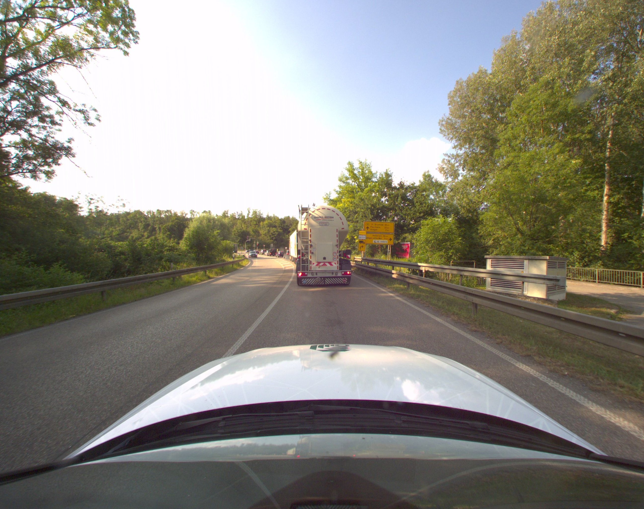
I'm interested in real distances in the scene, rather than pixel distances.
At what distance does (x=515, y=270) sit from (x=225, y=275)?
16.1 metres

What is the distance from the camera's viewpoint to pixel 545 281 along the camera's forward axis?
7916mm

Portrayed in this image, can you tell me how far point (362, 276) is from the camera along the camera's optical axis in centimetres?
1481

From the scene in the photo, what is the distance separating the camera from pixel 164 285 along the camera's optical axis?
10.7 meters

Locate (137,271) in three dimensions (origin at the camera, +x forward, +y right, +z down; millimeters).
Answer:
(19300, -15146, 1464)

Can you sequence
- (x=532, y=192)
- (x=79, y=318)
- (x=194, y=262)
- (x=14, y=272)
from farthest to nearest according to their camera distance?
(x=194, y=262)
(x=532, y=192)
(x=14, y=272)
(x=79, y=318)

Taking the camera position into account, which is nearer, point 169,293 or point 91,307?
point 91,307

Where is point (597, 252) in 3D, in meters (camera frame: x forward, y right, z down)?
(25.39, 28.53, -0.08)

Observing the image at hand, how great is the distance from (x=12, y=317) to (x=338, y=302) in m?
7.56

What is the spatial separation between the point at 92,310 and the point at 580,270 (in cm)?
2904

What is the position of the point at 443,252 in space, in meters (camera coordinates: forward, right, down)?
(17.70, 8.59, -0.04)

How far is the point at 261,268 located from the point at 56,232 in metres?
13.9

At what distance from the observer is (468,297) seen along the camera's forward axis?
5549 mm

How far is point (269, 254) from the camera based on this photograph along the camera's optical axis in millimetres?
64728

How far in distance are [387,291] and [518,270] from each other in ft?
17.8

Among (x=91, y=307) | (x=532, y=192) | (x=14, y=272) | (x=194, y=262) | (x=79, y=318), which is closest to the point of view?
(x=79, y=318)

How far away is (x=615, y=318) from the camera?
7811 mm

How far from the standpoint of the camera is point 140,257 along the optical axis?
800 inches

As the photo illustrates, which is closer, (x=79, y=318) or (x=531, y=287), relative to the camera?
(x=79, y=318)

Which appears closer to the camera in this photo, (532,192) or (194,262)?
(532,192)

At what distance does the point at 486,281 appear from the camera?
10571mm

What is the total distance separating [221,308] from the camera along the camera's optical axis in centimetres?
662

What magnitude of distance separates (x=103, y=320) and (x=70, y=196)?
21841 mm
